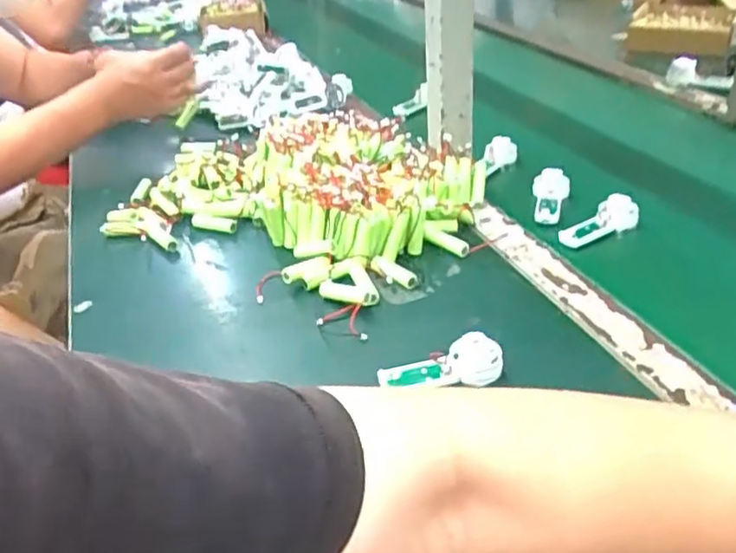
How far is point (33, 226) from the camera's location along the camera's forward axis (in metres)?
0.96

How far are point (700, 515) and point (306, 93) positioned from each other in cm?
92.0

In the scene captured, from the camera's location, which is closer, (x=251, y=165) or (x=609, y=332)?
(x=609, y=332)

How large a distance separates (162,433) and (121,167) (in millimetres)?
813

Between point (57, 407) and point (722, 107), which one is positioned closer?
point (57, 407)

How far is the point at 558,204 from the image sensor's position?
0.73m

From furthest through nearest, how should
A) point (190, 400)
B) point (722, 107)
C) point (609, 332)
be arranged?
point (722, 107)
point (609, 332)
point (190, 400)

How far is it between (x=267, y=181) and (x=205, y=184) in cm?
8.1

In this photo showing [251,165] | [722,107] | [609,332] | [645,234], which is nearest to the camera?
[609,332]

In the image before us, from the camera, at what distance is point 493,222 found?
715 mm

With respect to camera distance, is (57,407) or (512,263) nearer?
(57,407)

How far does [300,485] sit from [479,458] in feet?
0.27

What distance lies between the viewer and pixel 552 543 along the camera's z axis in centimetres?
28.5

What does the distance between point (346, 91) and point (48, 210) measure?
0.51 m

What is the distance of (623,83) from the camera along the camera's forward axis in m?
1.14

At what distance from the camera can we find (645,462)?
10.67 inches

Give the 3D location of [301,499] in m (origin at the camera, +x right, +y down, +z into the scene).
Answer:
(-0.022, 0.075, 0.225)

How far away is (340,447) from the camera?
241mm

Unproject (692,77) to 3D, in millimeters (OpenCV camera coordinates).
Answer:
(508, -311, 1049)

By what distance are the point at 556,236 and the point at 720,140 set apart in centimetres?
55.5

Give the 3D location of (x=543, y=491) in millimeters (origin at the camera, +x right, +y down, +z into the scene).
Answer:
(72, 89, 276)

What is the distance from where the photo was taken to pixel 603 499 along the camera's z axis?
0.907 feet

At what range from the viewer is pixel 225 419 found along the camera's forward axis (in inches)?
8.65
